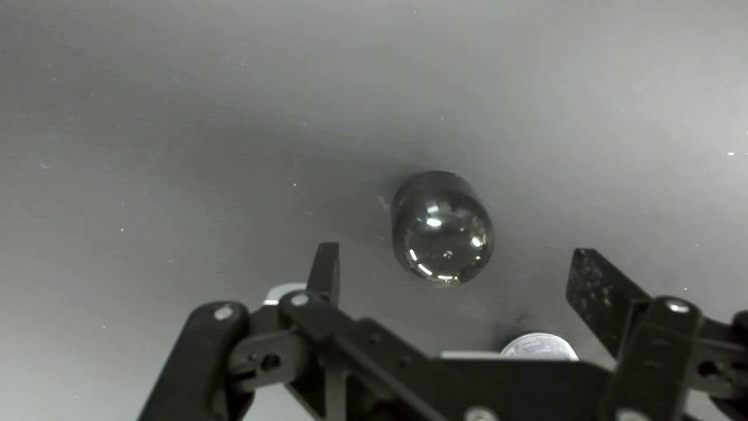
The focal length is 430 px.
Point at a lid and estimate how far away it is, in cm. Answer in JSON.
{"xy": [442, 231], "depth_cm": 20.9}
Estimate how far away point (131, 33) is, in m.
0.222
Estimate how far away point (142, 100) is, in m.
0.234
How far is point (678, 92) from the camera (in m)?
0.227
